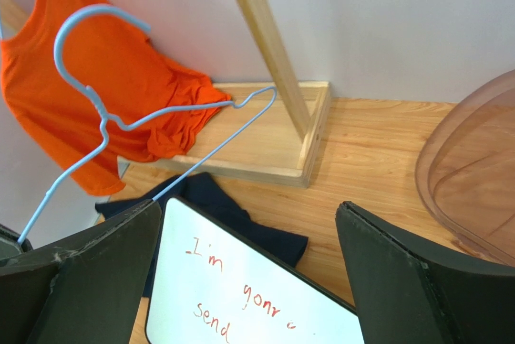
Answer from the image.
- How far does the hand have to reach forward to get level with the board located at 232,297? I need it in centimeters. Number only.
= 5.0
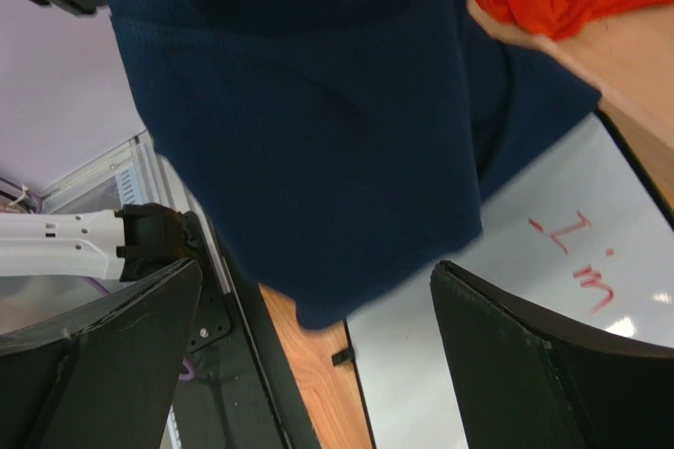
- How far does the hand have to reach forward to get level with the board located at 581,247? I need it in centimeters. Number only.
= 8.1
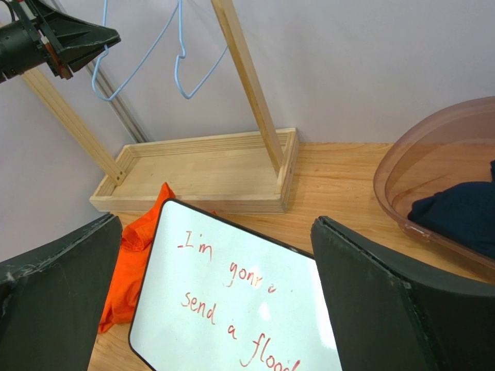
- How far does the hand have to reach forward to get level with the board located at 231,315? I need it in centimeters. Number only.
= 8.2
